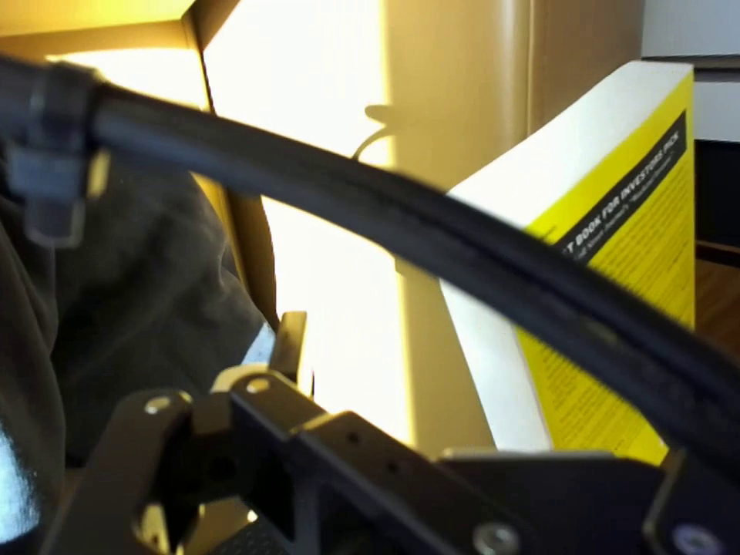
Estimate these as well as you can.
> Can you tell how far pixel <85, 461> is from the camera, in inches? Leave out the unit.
13.3
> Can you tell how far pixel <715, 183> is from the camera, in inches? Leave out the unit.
53.9
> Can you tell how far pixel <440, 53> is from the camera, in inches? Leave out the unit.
9.7
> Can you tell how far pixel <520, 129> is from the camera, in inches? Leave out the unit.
9.2
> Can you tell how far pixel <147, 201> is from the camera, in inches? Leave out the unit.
14.0
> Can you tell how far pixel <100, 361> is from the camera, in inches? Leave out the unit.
13.1
